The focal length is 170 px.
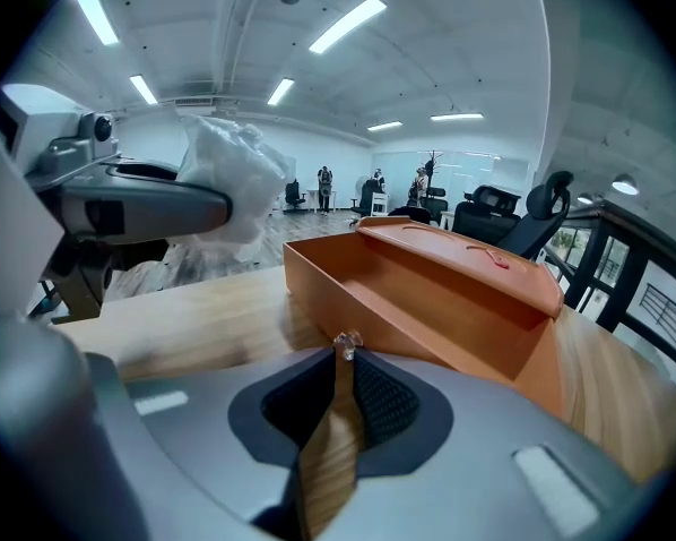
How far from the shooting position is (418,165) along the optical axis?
14.719 feet

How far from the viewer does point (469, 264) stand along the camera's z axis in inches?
6.04

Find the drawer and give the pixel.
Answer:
[425,303]

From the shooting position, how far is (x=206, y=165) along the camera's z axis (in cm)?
8.9

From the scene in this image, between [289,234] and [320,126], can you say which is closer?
[289,234]

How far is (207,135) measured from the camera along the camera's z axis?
0.082 meters

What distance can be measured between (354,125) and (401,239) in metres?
6.516

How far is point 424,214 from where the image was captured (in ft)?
4.517

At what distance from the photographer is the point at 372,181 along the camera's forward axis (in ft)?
13.035

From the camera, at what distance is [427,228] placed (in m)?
0.284

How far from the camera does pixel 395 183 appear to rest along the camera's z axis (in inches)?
206.88

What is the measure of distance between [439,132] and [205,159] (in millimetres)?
6081

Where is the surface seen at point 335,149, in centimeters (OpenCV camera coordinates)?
(-12.3, -408.3, 507.0)

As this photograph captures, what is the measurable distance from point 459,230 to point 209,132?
1.494 meters

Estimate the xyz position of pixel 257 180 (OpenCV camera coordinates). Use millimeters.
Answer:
(-58, -63, 107)

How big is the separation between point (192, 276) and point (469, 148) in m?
6.361

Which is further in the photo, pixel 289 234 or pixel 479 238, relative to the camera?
pixel 289 234
